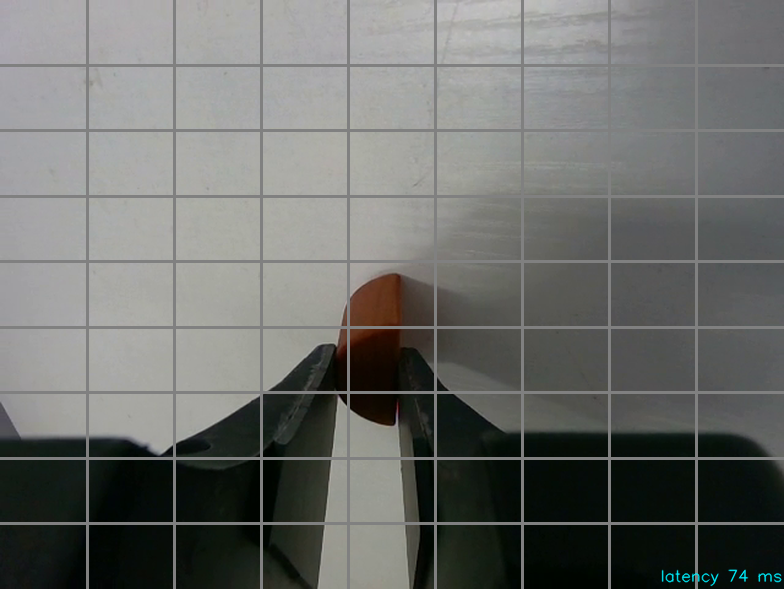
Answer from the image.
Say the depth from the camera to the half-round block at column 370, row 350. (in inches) Approx. 5 inches
